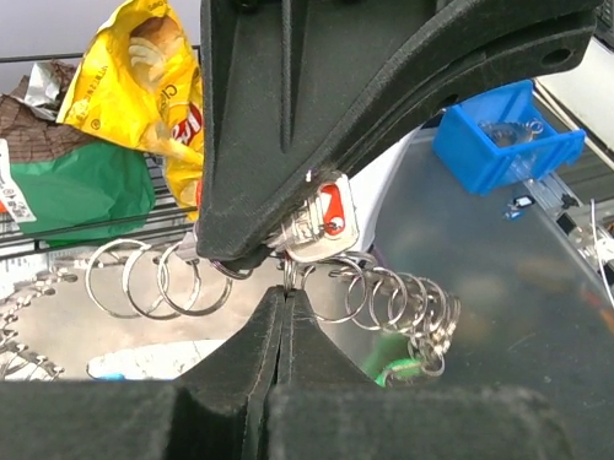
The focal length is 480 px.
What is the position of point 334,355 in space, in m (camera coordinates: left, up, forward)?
(-0.005, -0.024, 0.091)

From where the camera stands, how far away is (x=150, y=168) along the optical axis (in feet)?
1.931

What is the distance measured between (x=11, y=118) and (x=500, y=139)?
77.0cm

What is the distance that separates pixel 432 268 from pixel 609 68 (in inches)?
81.50

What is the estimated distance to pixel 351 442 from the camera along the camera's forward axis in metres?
0.031

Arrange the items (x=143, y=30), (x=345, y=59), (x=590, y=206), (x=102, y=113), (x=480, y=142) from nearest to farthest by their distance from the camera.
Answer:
(x=345, y=59), (x=102, y=113), (x=143, y=30), (x=480, y=142), (x=590, y=206)

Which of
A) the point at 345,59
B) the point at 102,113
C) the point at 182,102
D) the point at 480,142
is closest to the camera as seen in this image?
the point at 345,59

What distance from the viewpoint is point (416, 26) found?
0.123 m

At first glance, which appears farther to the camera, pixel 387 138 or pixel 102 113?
pixel 102 113

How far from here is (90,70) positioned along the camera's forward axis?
1.343 feet

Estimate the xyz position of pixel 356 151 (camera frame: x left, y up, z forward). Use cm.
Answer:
(-1.3, 2.1, 13.1)

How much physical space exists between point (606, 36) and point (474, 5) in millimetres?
590

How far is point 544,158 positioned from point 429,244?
0.281 meters

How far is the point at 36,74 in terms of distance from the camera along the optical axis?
17.38 inches

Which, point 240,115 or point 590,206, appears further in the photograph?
point 590,206

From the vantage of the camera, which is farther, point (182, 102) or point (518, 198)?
point (518, 198)

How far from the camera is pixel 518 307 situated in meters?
0.713

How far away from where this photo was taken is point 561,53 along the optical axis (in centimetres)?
13.6

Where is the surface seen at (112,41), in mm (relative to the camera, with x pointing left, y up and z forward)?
(170, 165, 420)

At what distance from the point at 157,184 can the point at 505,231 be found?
1.847 ft

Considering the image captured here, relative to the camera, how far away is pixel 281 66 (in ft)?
0.433

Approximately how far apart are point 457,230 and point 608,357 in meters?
0.284

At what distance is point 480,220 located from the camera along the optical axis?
814 millimetres
